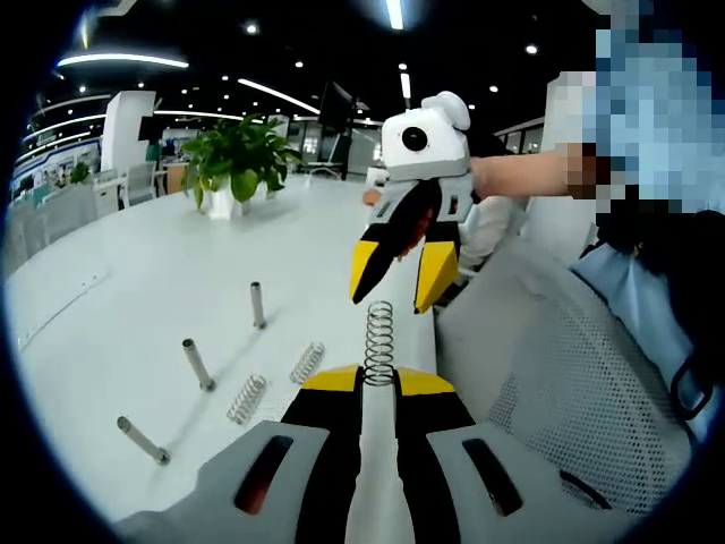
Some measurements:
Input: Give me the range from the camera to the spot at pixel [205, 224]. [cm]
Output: 52.5 cm.
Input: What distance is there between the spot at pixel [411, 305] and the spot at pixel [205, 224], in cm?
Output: 56.0 cm.
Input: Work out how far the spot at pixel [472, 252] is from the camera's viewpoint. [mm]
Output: 1011 mm.
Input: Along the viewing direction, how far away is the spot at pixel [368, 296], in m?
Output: 0.360 m.
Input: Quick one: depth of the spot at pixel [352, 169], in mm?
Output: 5838 mm.
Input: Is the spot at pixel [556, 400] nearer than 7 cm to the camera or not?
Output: No.
